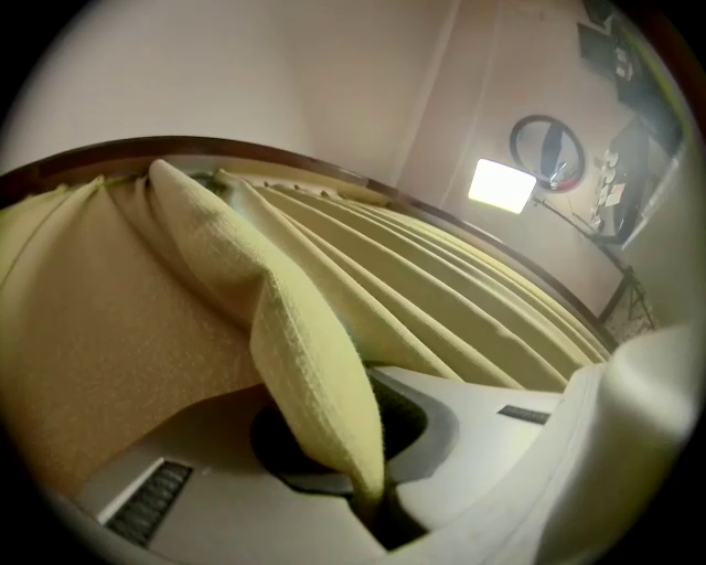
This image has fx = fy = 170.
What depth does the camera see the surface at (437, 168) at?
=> 146 centimeters
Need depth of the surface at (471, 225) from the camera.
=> 96 centimeters
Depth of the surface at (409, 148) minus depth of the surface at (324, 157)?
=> 39 centimeters
